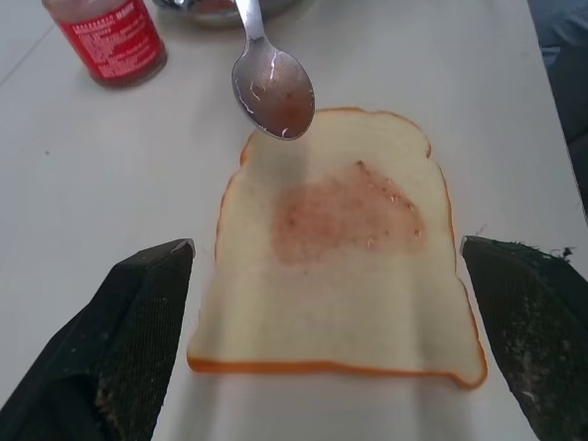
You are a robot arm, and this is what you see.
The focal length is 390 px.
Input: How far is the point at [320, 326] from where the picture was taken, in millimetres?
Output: About 154 mm.
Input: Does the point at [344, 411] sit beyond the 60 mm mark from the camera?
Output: Yes.
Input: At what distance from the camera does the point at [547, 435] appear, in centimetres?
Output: About 7.0 cm.
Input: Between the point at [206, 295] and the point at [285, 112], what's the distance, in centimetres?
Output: About 8.7 cm.
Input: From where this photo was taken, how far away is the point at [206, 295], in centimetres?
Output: About 17.1 cm.
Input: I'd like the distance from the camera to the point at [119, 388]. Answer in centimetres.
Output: About 6.2 cm.
